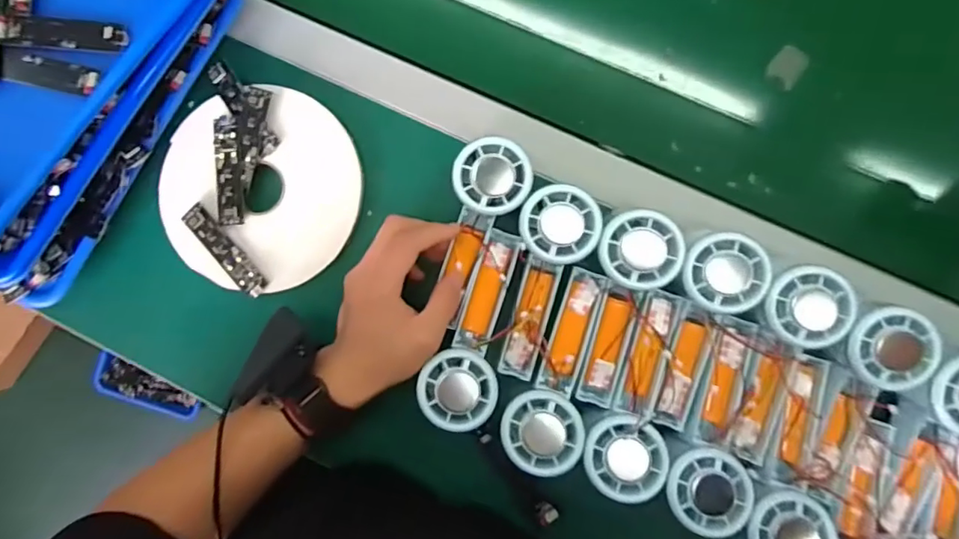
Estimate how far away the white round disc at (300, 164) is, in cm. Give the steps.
Endpoints: (259, 84), (261, 293)
Real span ≈ 17.7 cm
Apparent span = √((261 - 259)² + (293 - 84)²) = 209 px
Focal length ≈ 550 px
Depth = focal length × real span / apparent span = 550 × 17.7 / 209 = 46.6 cm
